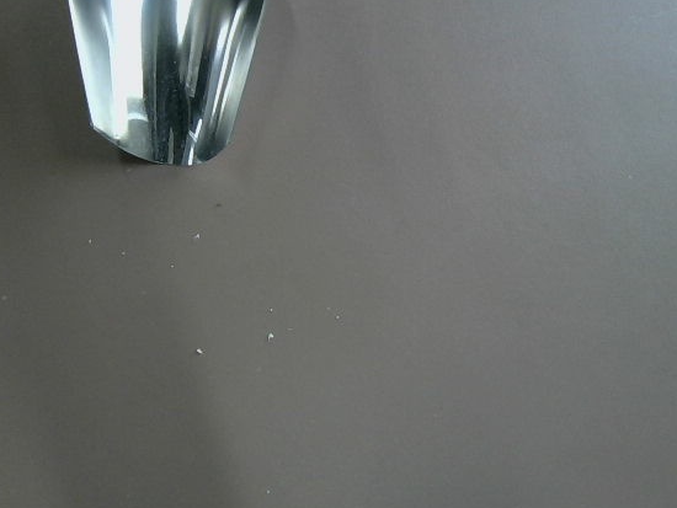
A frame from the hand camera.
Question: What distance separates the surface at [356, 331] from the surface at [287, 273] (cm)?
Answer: 5.0cm

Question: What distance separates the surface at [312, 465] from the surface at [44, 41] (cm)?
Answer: 27.0cm

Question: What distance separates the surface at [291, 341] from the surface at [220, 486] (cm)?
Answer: 8.9cm

